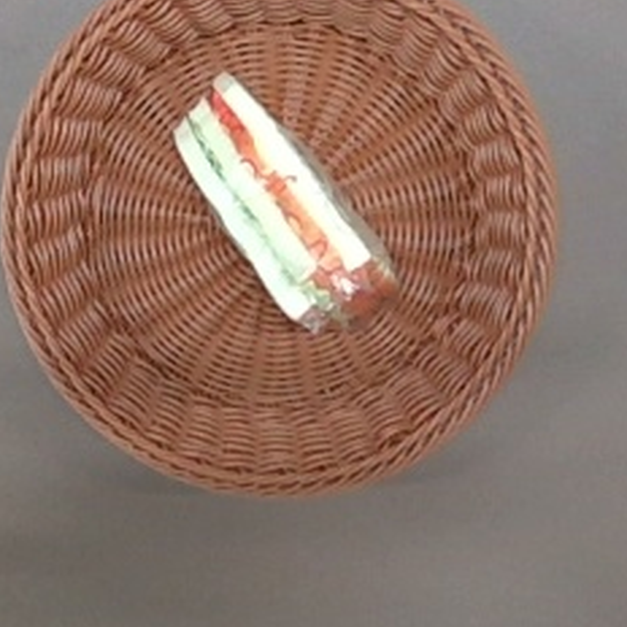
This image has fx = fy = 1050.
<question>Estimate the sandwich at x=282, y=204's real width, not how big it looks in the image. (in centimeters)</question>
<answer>5.3 centimeters</answer>
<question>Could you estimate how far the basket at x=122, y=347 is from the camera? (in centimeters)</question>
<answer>60.8 centimeters</answer>
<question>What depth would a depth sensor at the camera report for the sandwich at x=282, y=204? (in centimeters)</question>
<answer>50.5 centimeters</answer>
